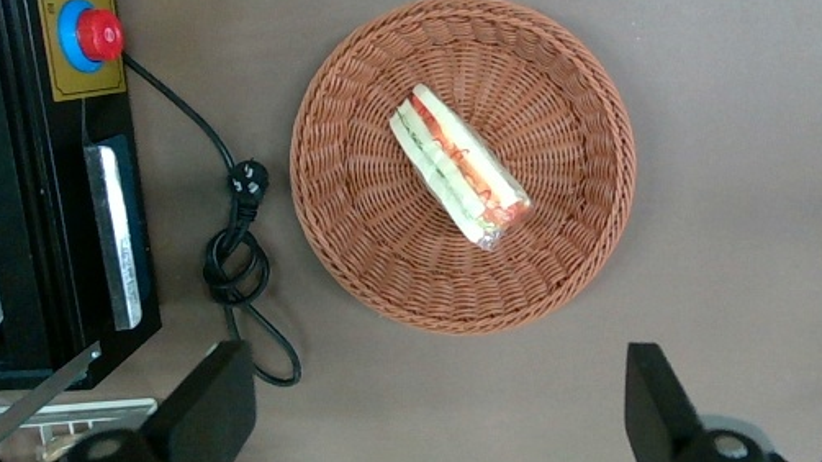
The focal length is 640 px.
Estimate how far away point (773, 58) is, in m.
0.575
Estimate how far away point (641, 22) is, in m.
0.569
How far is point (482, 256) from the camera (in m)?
0.592
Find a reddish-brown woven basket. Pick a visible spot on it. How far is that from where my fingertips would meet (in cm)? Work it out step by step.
Where the fingertips would meet: pixel (445, 351), depth ~ 16.3 cm
Reddish-brown woven basket: pixel (514, 74), depth ~ 56.1 cm
Ahead = object depth - fingertip depth = 56.1 - 16.3 = 39.8 cm
Right of the fingertips ~ 3.2 cm
Down from the fingertips ~ -11.7 cm
Straight-line distance = sqrt(ahead**2 + right**2 + down**2) = sqrt(39.8**2 + 3.2**2 + (-11.7)**2) = 41.6 cm
